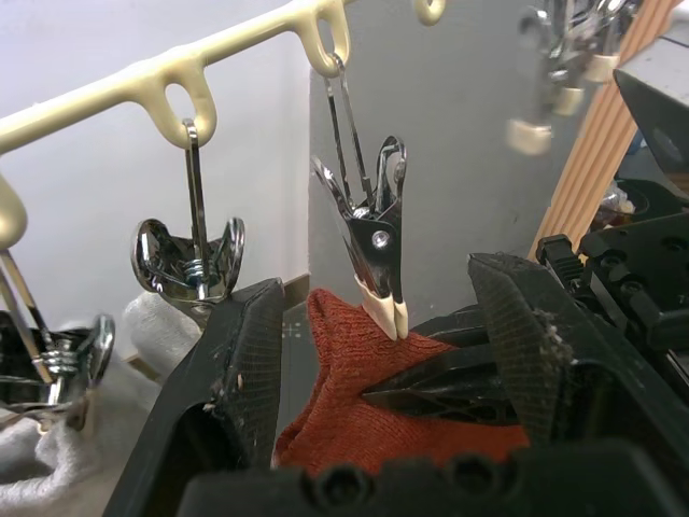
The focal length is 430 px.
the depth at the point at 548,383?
The depth of the point at 548,383 is 70 millimeters.
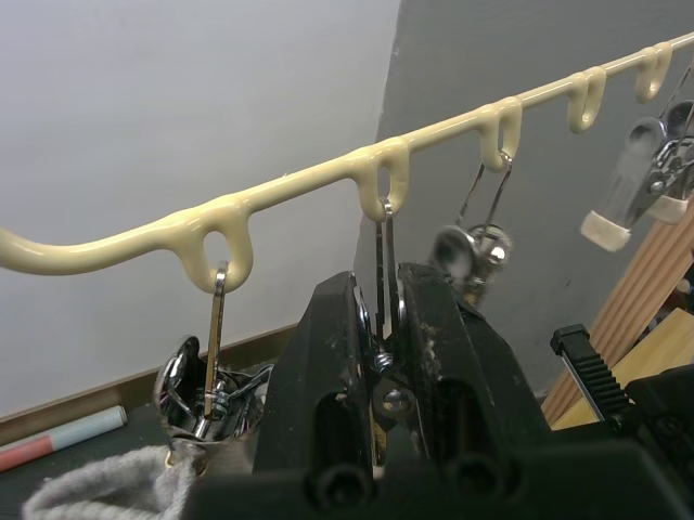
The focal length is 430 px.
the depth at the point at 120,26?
The depth of the point at 120,26 is 610 millimeters.
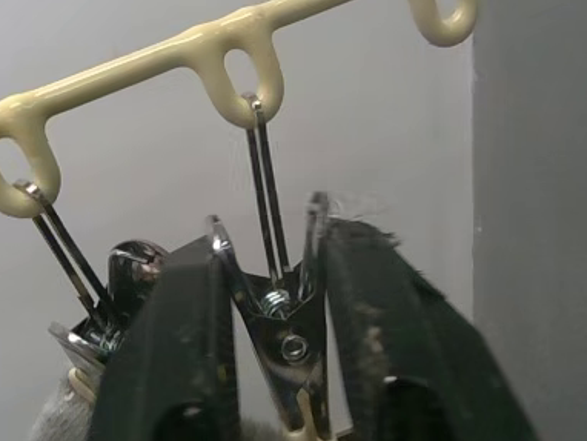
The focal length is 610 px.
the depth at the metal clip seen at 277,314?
The depth of the metal clip seen at 277,314 is 105 millimeters.
